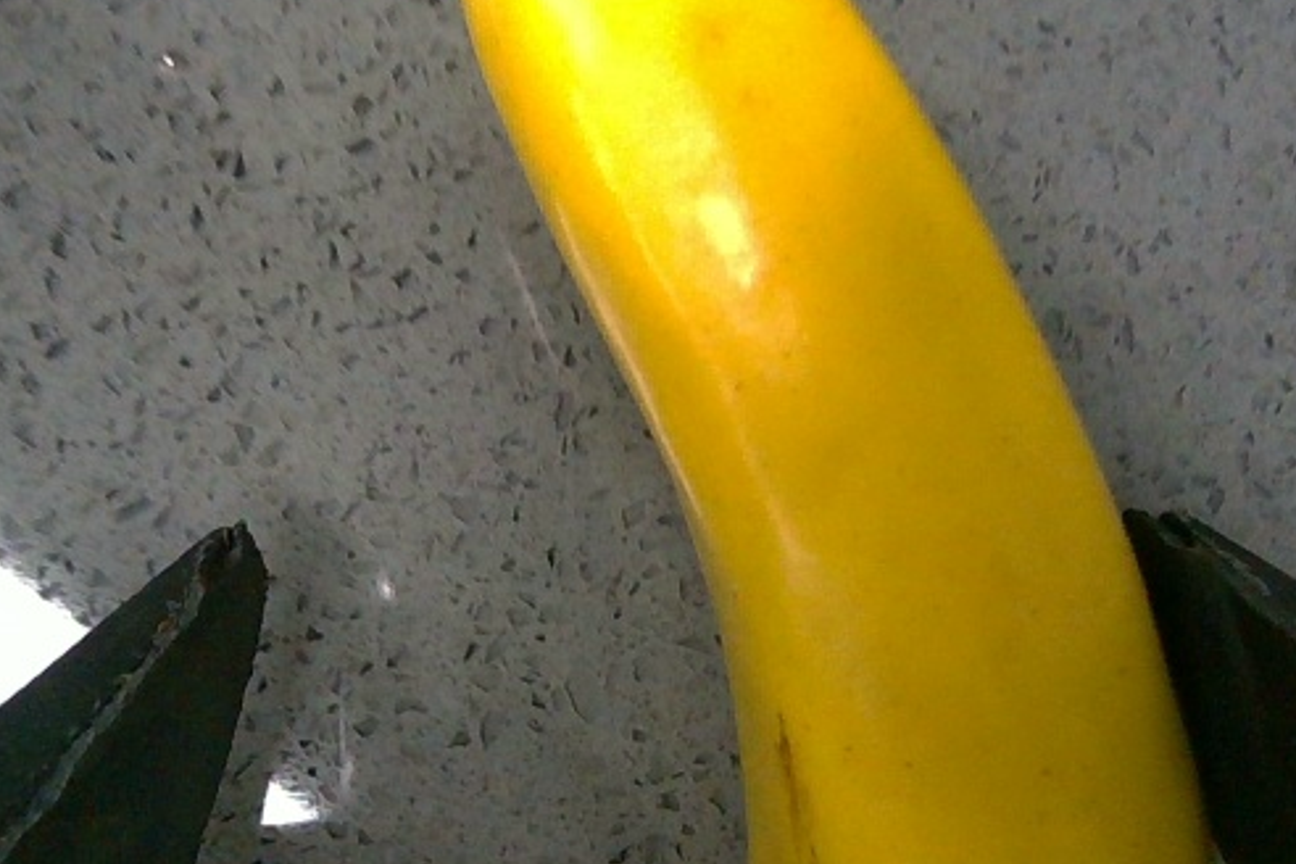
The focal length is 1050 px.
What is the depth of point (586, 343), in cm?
12.4
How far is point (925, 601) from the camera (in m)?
0.084
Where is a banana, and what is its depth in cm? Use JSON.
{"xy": [781, 351], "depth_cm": 8.7}
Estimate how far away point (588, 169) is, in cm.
9.4
